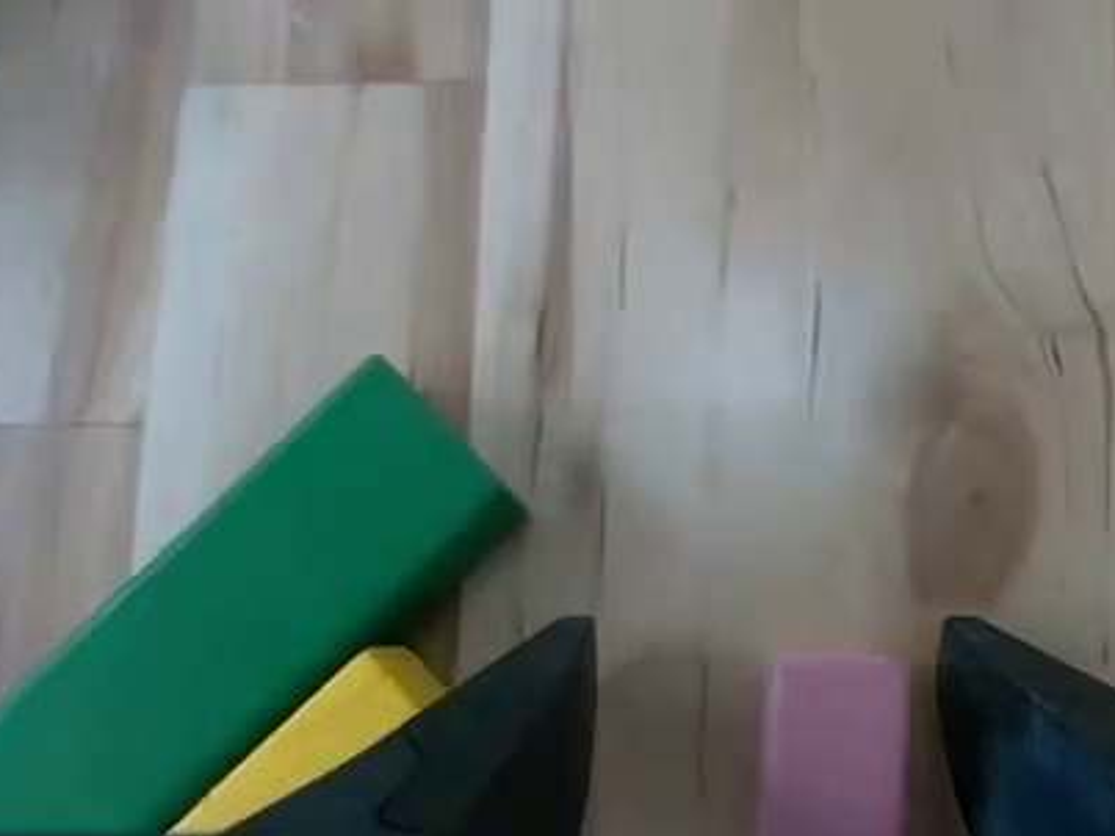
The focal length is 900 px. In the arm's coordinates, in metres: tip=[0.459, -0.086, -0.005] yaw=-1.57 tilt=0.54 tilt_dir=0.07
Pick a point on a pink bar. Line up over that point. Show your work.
Pink bar: pixel (836, 801)
Spot straight below the gripper: (777, 663)
Offset right in the picture: about 0.007 m
Offset up in the picture: about -0.016 m
Picture right, in the arm's axes = (cos(yaw), sin(yaw)) = (cos(-1.57), sin(-1.57)) = (0.001, -1.000)
Picture up, in the arm's axes = (-sin(yaw), cos(yaw)) = (1.000, 0.001)
Move = offset right * picture right + offset up * picture up = 0.007 * (0.001, -1.000) + (-0.016) * (1.000, 0.001) = (-0.016, -0.007) m
Goal = tip + move = (0.459, -0.086) + (-0.016, -0.007) = (0.443, -0.093) m
Length of the move = sqrt((-0.016)^2 + (-0.007)^2) = 0.017 m
Already lined up (within 0.02 m)? 0.017 < 0.02, so yes
